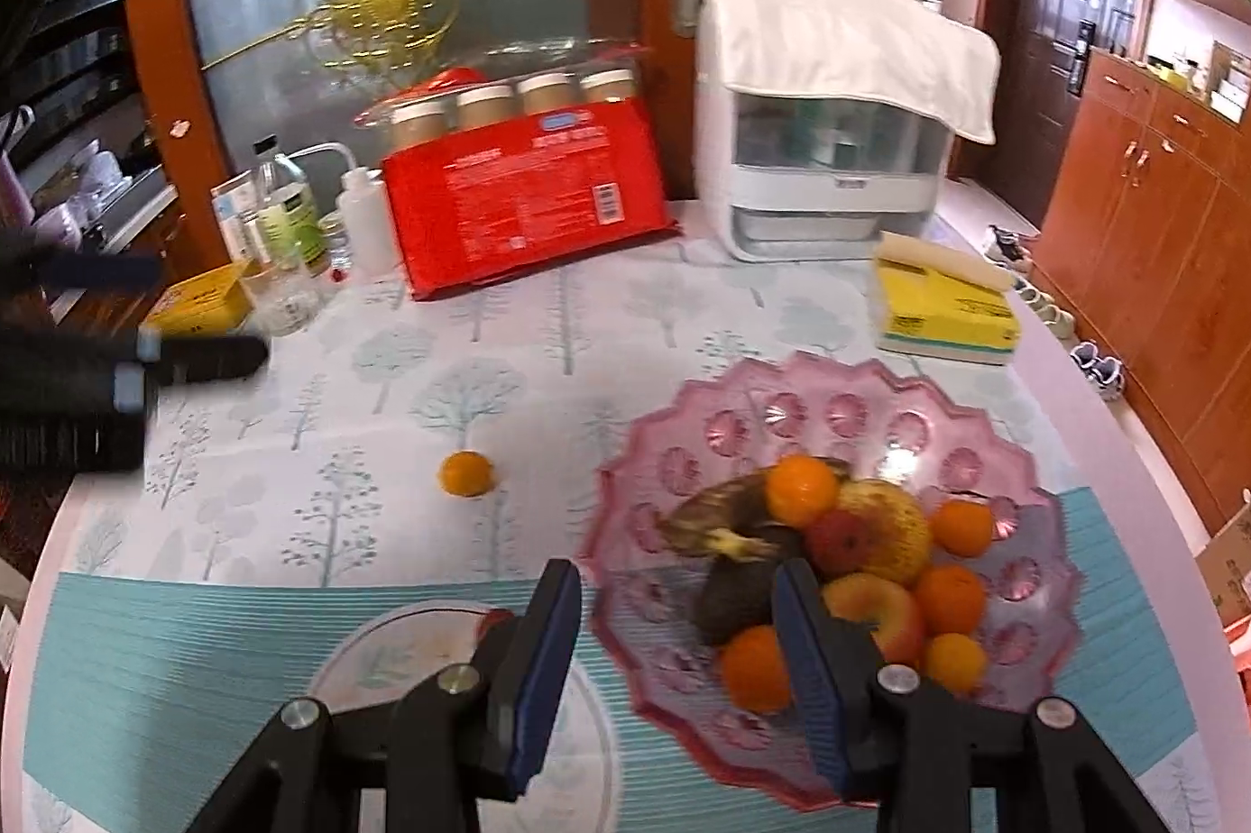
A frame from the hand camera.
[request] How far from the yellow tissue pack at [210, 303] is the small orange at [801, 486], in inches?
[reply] About 27.2 in.
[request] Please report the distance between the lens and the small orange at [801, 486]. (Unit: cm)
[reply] The camera is 28.2 cm from the small orange at [801, 486].
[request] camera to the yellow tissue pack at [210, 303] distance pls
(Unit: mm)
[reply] Roughly 483 mm.
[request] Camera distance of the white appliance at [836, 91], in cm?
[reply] Its depth is about 39.0 cm.
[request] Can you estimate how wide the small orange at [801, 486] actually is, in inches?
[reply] The small orange at [801, 486]: about 1.6 in.
